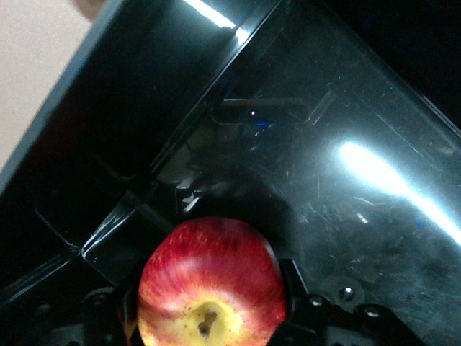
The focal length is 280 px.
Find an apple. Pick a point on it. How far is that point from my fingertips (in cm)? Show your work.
Where the fingertips would meet: at (215, 281), depth ≈ 16.4 cm
Apple: at (212, 291), depth ≈ 11.5 cm
Forward = object depth − fingertip depth = 11.5 − 16.4 = -4.9 cm
Right of the fingertips ≈ 0.2 cm
Down from the fingertips ≈ -1.5 cm
Distance = √(forward² + right² + down²) = √((-4.9)² + 0.2² + (-1.5)²) = 5.1 cm
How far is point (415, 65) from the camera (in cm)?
13.5
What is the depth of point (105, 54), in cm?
7.0
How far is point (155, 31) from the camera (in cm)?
8.4
